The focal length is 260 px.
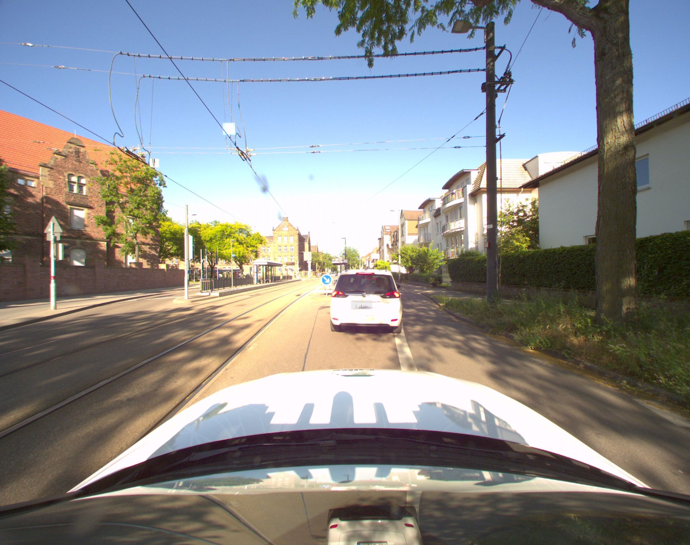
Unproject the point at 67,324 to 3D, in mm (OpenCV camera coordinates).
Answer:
(-9251, 1733, 8452)

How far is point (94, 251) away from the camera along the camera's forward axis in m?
31.8

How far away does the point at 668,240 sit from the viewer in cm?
636

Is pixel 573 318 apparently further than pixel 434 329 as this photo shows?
No

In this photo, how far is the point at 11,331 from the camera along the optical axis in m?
7.65

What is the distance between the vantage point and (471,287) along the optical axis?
16228mm

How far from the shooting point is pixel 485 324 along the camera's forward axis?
6849 mm

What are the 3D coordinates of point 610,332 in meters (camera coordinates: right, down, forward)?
(4.39, 1.02, 4.35)

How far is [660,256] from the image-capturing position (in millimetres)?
6471

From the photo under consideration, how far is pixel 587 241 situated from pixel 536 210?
4.05m

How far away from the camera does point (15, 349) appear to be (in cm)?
577

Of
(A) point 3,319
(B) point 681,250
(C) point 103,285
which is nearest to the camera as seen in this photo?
(B) point 681,250

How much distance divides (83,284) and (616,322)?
92.8ft

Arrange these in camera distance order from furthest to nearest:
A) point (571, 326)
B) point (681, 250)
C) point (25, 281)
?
point (25, 281), point (681, 250), point (571, 326)

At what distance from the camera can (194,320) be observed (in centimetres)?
871

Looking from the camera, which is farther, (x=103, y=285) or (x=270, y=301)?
(x=103, y=285)

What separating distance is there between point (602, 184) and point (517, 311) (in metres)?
2.91

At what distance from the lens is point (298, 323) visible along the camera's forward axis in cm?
781

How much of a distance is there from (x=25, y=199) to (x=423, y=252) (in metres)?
43.1

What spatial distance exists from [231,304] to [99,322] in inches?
208

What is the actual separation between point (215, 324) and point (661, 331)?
9732mm

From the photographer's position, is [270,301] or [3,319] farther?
[270,301]

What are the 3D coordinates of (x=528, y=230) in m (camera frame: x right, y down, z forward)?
(12.32, -2.72, 17.79)
